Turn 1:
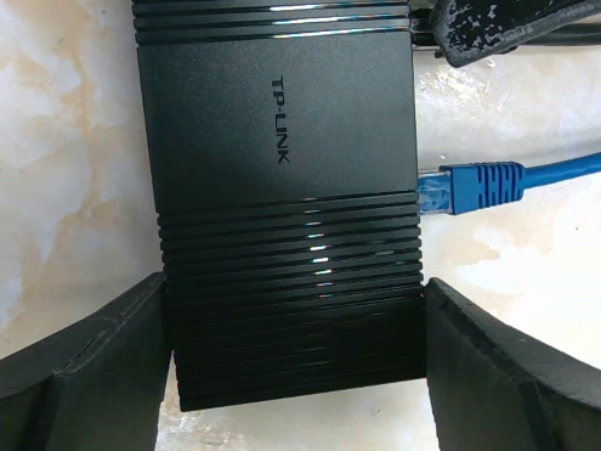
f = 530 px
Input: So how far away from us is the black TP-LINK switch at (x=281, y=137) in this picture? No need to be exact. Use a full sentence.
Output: The z-distance from the camera to the black TP-LINK switch at (x=281, y=137) is 124 mm.
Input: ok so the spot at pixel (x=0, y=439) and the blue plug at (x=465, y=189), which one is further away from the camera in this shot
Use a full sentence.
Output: Between the spot at pixel (x=0, y=439) and the blue plug at (x=465, y=189), the object deeper in the scene is the blue plug at (x=465, y=189).
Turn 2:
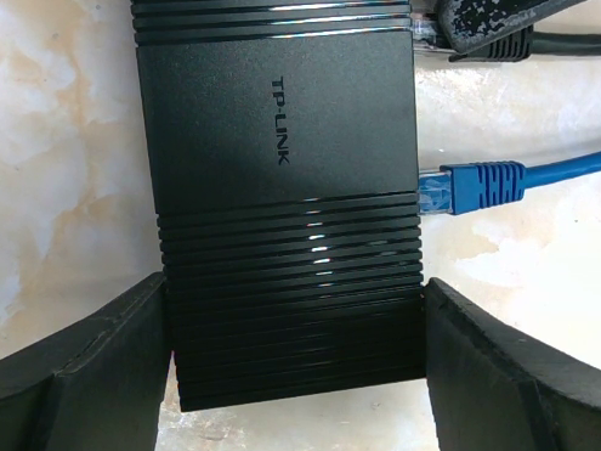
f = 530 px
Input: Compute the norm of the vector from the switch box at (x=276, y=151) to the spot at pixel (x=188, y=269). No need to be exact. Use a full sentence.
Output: From the switch box at (x=276, y=151) to the spot at pixel (x=188, y=269) it is 35 mm.
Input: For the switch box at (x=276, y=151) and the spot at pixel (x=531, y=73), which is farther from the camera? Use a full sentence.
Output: Of the switch box at (x=276, y=151) and the spot at pixel (x=531, y=73), the one sitting further away is the spot at pixel (x=531, y=73).
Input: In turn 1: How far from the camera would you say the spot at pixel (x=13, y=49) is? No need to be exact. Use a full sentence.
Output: In camera coordinates, the spot at pixel (x=13, y=49) has a depth of 137 mm.
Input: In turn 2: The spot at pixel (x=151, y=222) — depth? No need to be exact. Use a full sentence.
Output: Relative to the camera, the spot at pixel (x=151, y=222) sits at a depth of 149 mm.
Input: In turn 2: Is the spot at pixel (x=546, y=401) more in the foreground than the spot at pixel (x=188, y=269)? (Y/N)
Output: Y
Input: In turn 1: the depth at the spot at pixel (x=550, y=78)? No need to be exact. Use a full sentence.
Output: The estimated depth of the spot at pixel (x=550, y=78) from the camera is 160 mm.
